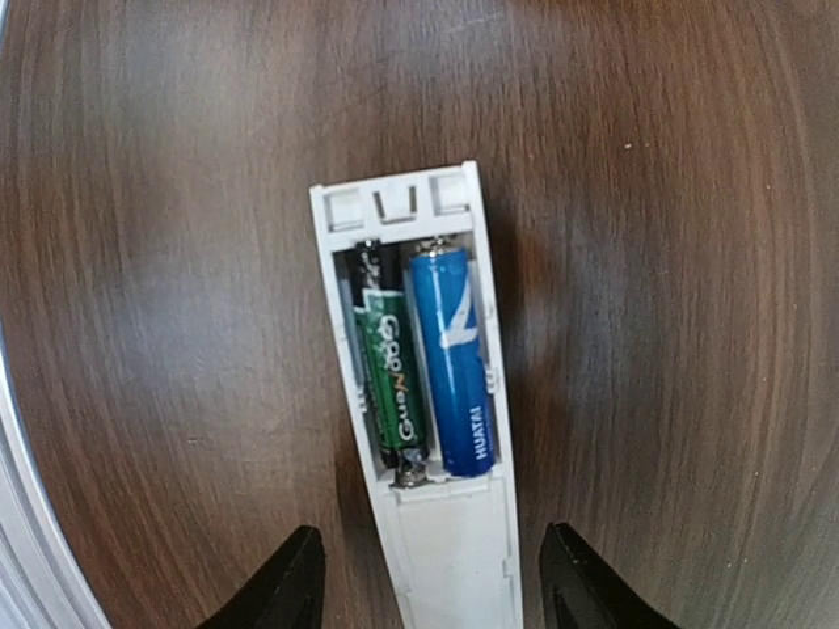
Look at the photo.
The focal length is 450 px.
> Find the gripper displacement, left-right and up-down in the camera view, that aligns it with the blue battery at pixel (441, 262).
1. 0.1 cm to the right, 6.5 cm up
2. 0.1 cm to the right, 6.5 cm down
1. 0.1 cm to the right, 6.5 cm up
> How far forward, along the gripper's axis, is the blue battery from the tips of the jaws?
0.8 cm.
